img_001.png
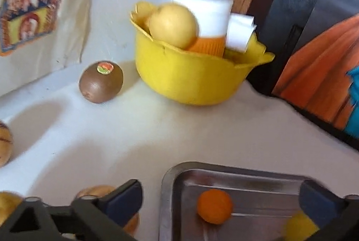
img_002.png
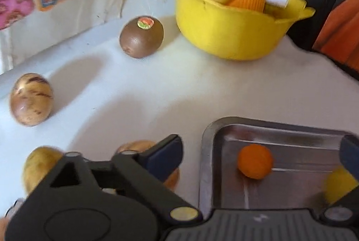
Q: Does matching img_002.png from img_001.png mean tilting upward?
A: No.
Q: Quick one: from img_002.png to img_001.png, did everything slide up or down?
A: Down.
